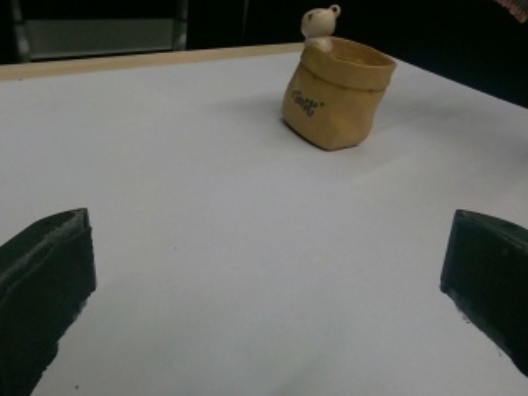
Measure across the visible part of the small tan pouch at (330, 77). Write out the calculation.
Physical size ≈ 7.7 cm
Opposite edges: (295, 69), (385, 90)
Size in the image = √((385 − 295)² + (90 − 69)²) = 92 px
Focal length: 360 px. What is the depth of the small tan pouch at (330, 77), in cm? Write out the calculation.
Depth = focal length × physical size / size in the image = 360 × 7.7 / 92 = 30.1 cm
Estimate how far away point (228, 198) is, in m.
0.24
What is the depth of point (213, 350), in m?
0.16
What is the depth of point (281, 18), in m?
1.63
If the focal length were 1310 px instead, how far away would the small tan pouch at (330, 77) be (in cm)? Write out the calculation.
Depth = focal length × physical size / size in the image = 1310 × 7.7 / 92 = 109.6 cm
